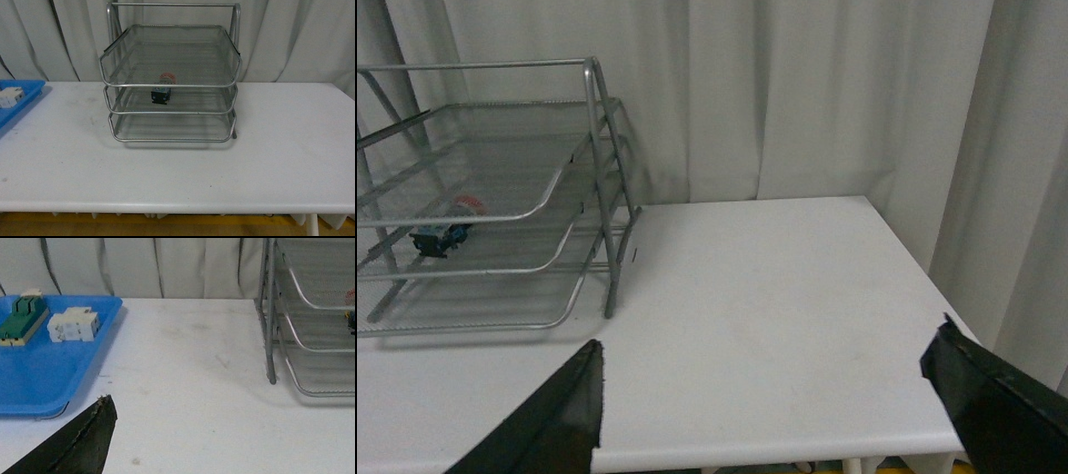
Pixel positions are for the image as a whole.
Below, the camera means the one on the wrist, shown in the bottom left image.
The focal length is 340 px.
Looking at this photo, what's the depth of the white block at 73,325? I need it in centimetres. around 58.5 cm
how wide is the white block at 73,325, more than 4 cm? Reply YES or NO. YES
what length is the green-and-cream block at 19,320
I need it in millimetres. around 118 mm
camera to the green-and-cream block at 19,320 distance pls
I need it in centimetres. around 60.6 cm
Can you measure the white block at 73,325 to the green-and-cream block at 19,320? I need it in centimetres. around 10.9 cm
